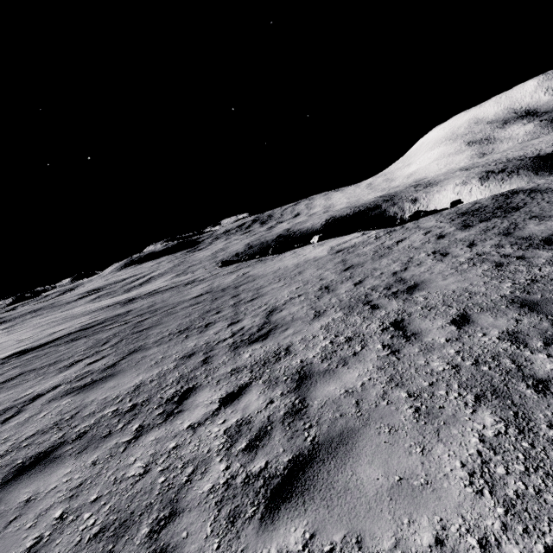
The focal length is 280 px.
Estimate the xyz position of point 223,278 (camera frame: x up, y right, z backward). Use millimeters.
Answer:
(-147, -3619, -18828)

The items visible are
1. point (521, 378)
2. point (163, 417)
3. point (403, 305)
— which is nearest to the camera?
point (521, 378)

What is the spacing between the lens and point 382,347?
4.65m

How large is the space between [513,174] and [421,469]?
10106 cm

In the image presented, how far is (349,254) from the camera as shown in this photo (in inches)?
552

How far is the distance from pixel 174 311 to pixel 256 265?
9.00 m

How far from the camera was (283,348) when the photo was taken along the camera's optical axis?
5.72 meters

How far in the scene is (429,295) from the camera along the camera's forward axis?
6430mm

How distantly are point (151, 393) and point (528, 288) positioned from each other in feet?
25.0

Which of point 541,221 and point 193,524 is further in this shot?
point 541,221

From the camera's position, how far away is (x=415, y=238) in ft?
42.5

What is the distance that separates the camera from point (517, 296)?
5.22 meters

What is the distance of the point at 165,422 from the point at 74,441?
149cm

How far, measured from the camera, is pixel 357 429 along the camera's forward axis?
10.2ft

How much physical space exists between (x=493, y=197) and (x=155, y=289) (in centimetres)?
2515

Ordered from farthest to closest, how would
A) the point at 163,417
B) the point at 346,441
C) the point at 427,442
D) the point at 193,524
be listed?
the point at 163,417, the point at 346,441, the point at 427,442, the point at 193,524

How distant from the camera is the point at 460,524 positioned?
6.48 feet

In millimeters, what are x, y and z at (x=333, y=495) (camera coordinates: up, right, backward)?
(-1915, 495, -2418)

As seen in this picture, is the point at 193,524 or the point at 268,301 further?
the point at 268,301

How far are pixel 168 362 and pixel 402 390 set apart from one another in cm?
522

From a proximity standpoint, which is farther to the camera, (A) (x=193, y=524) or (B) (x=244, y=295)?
(B) (x=244, y=295)

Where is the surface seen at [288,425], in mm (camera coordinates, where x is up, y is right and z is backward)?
(-1846, 144, -3424)

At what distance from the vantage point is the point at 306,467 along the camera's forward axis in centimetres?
277
